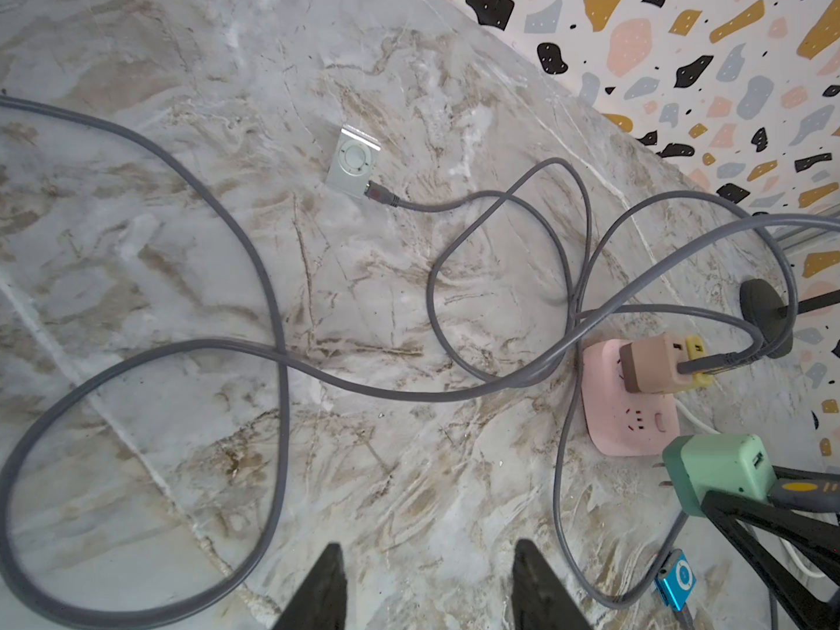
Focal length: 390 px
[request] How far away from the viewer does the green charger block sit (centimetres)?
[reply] 21.3 cm
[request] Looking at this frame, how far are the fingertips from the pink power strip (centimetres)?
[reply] 29.9 cm
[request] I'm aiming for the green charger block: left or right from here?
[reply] right
